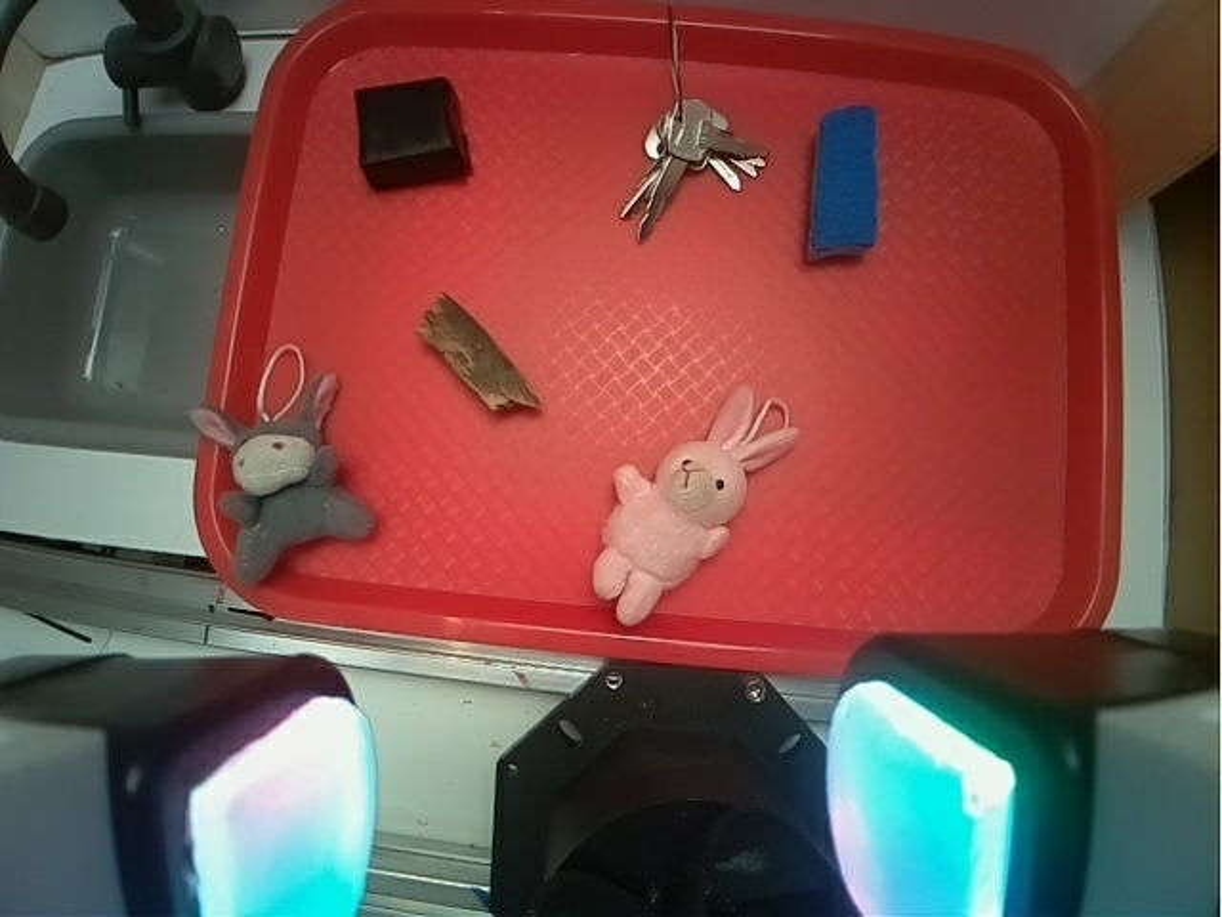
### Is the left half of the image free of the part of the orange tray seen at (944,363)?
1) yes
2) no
1)

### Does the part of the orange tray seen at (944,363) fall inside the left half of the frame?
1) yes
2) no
2)

